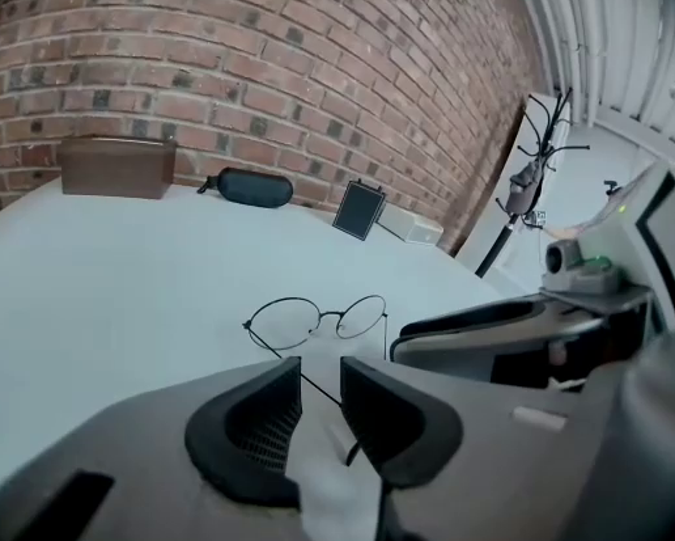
**Question:** Say the depth of the point at <429, 271>.
[A] 475 millimeters [B] 789 millimeters
**Answer:** A

**Question:** Of the point at <472, 223> and the point at <179, 203>, which one is farther from the camera?
[A] the point at <179, 203> [B] the point at <472, 223>
**Answer:** B

**Question:** Report the depth difference of the point at <485, 176> with respect to the point at <449, 185>.
[A] 100 millimeters [B] 215 millimeters [C] 147 millimeters
**Answer:** C

**Question:** The point at <487, 214> or the point at <156, 299>, farther from camera?
[A] the point at <156, 299> [B] the point at <487, 214>
**Answer:** B

